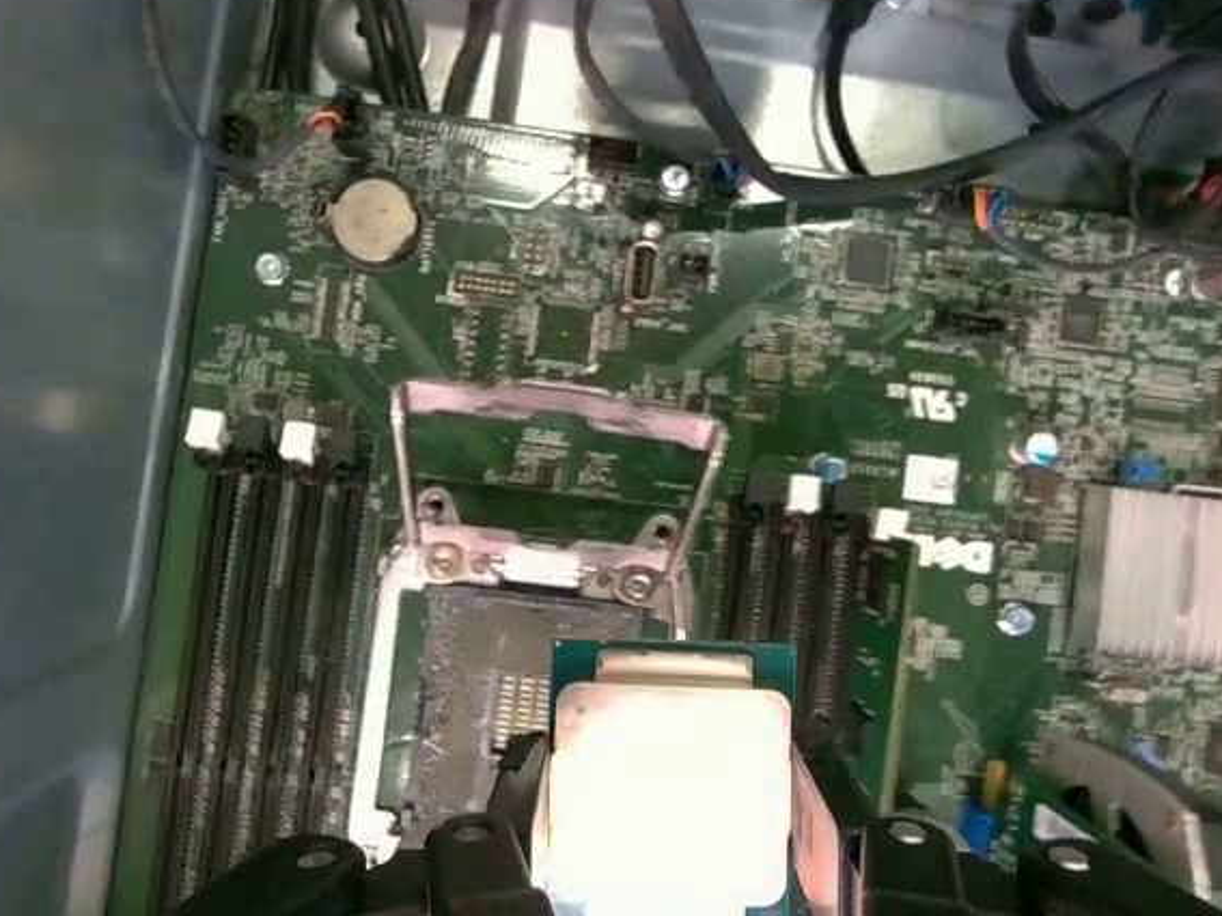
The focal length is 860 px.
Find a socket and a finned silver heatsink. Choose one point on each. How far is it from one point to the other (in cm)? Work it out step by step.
Socket: at (477, 686), depth: about 20.5 cm
Finned silver heatsink: at (1169, 572), depth: about 21.0 cm
Gap in the image plane: about 17.3 cm
Depth gap = 21.0 - 20.5 = 0.5 cm
Distance = sqrt(gap in the image plane^2 + depth gap^2) = sqrt(17.3^2 + 0.5^2) = 17.3 cm
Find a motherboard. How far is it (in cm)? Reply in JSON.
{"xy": [585, 313], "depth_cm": 21.3}
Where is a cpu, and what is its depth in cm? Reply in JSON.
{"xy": [658, 789], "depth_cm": 14.9}
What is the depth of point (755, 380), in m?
0.213
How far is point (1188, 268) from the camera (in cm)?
22.5
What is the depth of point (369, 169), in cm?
21.0
